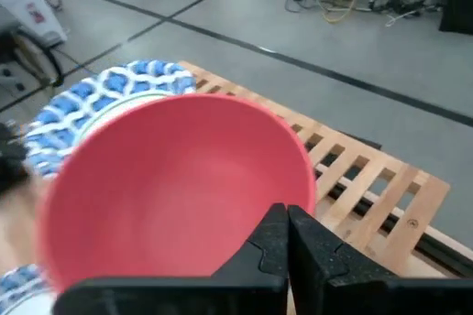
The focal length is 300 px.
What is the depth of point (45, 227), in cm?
14.3
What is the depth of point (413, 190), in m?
0.27
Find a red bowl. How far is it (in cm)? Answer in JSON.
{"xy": [168, 186], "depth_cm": 20.7}
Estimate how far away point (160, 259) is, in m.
0.19
